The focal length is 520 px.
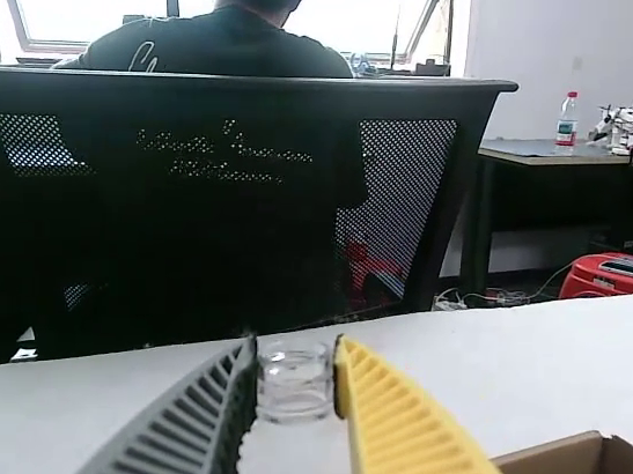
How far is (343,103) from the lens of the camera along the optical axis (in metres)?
0.40

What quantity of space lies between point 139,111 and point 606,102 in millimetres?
2264

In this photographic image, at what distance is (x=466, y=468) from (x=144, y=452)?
0.05 meters

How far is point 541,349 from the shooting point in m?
0.36

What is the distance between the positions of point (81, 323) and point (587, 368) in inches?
17.27

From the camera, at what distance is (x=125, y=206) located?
1.421ft

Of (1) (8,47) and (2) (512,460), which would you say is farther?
(1) (8,47)

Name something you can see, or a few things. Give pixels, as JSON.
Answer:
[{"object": "clear bottle", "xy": [295, 385]}]

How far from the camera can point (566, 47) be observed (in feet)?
6.76

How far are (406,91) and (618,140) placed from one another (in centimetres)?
173.5

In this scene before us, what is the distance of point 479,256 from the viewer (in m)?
2.01

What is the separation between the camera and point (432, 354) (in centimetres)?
35.2

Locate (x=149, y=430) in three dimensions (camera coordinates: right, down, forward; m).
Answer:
(-0.028, 0.033, 0.089)

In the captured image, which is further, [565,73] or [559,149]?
[565,73]

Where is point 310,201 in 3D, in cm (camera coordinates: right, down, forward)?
(-0.5, -3.2, 46.8)

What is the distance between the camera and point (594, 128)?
2172mm

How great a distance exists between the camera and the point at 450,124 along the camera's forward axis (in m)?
0.46

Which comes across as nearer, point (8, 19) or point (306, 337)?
point (306, 337)
